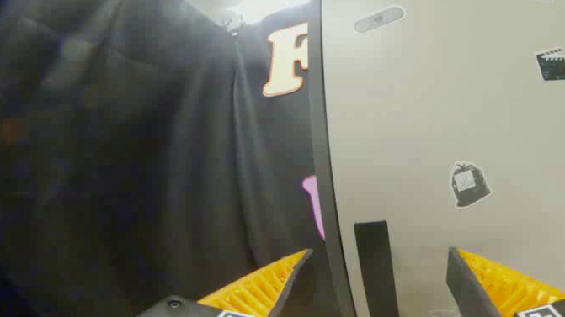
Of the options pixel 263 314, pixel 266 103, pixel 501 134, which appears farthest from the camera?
pixel 266 103

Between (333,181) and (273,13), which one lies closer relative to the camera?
(333,181)

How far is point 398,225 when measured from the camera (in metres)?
0.226

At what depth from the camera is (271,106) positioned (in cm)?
88.2

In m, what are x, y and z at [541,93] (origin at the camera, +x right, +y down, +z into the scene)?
(0.240, -0.072, 0.170)

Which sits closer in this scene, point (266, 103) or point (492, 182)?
point (492, 182)

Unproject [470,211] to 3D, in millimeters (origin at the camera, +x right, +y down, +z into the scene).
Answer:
(161, 59, 200)

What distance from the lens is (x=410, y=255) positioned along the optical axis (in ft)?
0.721

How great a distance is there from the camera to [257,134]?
891 mm

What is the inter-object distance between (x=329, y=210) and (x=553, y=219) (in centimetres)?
22.5

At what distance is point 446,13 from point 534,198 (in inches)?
9.41

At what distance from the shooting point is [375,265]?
0.232m

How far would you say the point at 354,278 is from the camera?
24.0 cm

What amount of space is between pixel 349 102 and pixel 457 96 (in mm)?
104

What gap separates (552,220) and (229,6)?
1699 millimetres

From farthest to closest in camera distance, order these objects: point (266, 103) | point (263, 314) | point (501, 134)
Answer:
1. point (266, 103)
2. point (501, 134)
3. point (263, 314)

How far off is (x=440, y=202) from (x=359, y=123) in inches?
4.43

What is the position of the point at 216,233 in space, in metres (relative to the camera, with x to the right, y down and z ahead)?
(-0.242, 0.285, 0.903)

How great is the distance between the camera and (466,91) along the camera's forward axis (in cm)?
20.4

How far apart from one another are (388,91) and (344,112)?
0.155ft

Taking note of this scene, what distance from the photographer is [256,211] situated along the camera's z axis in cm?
87.4

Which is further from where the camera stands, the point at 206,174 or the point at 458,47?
the point at 206,174

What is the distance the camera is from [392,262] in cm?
22.6
